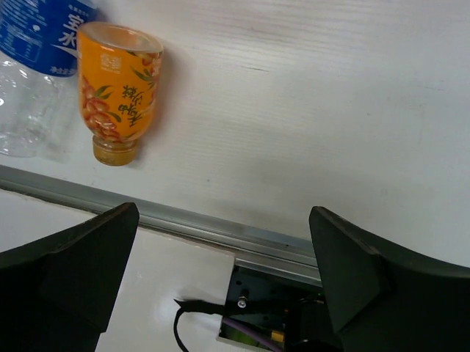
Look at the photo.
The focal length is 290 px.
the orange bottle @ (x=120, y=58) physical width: 2.4 in
